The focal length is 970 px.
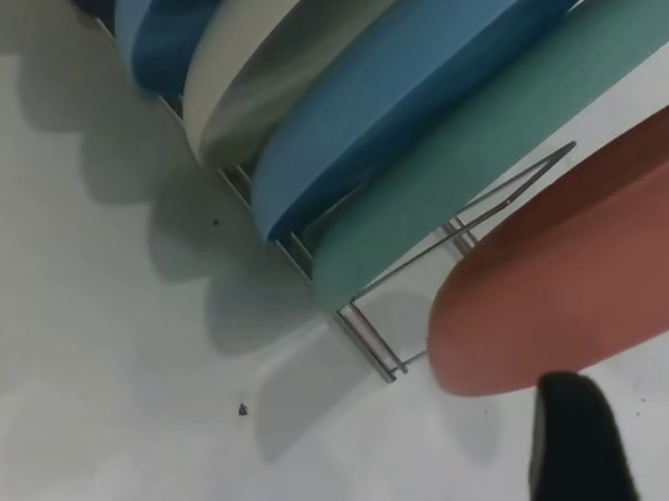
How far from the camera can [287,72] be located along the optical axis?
1.214ft

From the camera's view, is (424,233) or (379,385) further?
(379,385)

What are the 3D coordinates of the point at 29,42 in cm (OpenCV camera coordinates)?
(-11.7, -8.1, 38.3)

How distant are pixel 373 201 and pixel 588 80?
81mm

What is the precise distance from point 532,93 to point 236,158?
144mm

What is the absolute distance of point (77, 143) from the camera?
37.9 cm

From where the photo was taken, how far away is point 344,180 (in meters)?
0.339

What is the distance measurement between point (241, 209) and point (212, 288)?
0.039m

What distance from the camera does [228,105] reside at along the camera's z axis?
1.108 feet

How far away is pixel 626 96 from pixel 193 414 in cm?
35.3

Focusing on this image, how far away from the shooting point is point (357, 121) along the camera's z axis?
0.287m

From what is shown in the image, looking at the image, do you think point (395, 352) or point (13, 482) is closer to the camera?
point (13, 482)

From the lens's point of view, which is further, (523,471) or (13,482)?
(523,471)

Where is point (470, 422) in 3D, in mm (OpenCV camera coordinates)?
(61, 77, 436)

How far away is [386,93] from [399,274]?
6.79 inches

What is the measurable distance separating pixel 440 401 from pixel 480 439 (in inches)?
1.03

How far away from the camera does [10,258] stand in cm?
35.0

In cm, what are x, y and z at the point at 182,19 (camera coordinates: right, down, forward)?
(-5.1, -7.7, 32.8)

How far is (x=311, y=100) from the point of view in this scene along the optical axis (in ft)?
0.988

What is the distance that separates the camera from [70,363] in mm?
350

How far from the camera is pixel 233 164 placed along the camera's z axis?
390 mm
